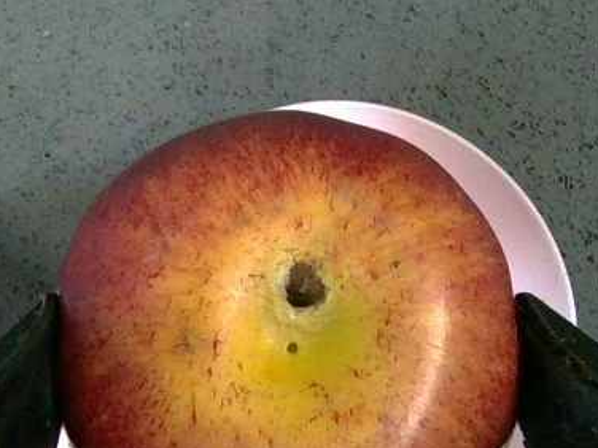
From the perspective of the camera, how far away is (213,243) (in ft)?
0.274

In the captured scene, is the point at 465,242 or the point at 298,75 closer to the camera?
the point at 465,242

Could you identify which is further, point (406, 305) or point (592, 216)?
point (592, 216)

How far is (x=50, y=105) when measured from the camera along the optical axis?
0.247m

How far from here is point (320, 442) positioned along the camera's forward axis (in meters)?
0.079

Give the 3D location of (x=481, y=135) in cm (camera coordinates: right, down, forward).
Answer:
(7.0, -3.4, 25.3)

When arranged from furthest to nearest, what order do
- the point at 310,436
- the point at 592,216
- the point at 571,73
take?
the point at 571,73 > the point at 592,216 > the point at 310,436

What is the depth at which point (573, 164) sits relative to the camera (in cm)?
25.0

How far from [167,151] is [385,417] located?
0.048 m

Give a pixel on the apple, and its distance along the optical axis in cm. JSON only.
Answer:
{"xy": [295, 336], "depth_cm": 8.2}

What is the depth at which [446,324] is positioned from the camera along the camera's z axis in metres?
0.086

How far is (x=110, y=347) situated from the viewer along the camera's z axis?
0.083 meters

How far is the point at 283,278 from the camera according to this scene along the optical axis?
84mm

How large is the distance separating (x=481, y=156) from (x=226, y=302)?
139 mm

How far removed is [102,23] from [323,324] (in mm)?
226

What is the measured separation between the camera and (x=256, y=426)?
0.079m

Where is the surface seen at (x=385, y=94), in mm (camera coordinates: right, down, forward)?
(34, -52, 258)

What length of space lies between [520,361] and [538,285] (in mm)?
95
